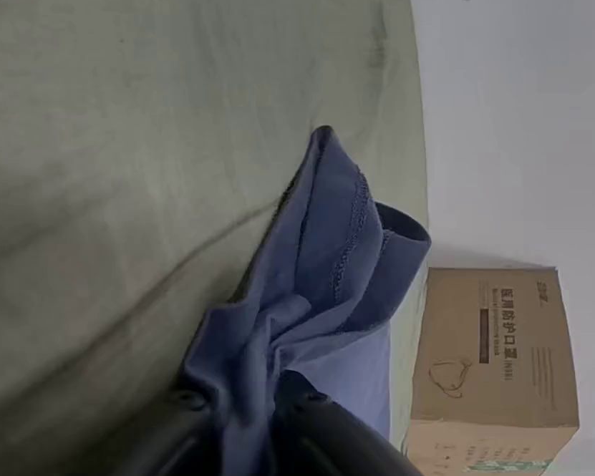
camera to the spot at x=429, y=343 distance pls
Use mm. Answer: Looks like 1189 millimeters.
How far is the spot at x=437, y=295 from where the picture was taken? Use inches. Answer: It's roughly 52.6 inches from the lens.
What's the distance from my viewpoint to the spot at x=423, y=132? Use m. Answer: 1.045 meters from the camera.
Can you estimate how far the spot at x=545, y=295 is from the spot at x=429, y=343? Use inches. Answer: About 17.5 inches, straight-line.
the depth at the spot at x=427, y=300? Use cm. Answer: Roughly 132.6 centimeters.
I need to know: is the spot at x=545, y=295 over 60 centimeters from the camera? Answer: yes
